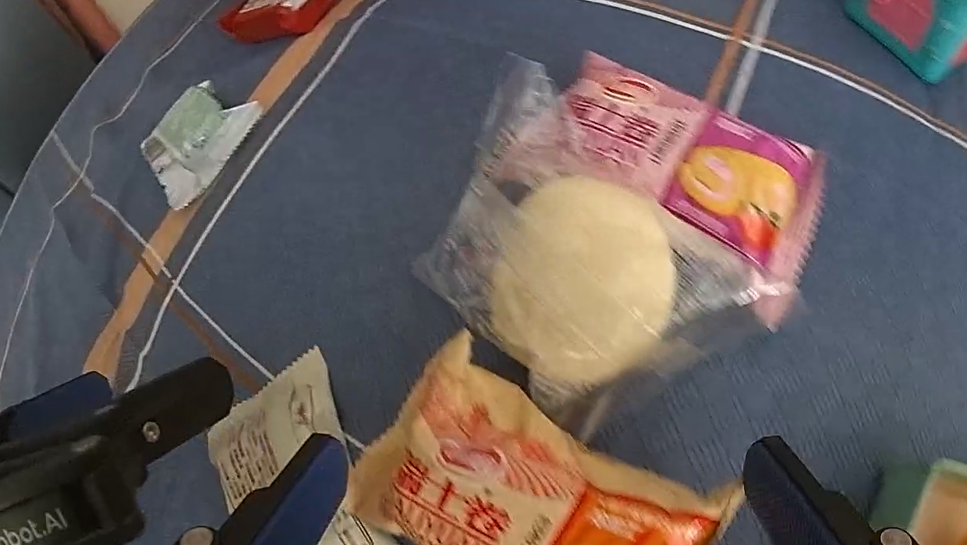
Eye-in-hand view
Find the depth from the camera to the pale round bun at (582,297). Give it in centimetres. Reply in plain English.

The distance from the camera to the pale round bun at (582,297) is 11.6 cm.

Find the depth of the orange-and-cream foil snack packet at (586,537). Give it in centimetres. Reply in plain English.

The distance from the camera to the orange-and-cream foil snack packet at (586,537) is 10.3 cm.

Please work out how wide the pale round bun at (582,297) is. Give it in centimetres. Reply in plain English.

The width of the pale round bun at (582,297) is 4.5 cm.

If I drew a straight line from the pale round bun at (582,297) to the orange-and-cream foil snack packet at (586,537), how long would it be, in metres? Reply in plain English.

The pale round bun at (582,297) and the orange-and-cream foil snack packet at (586,537) sit about 0.058 m from each other.

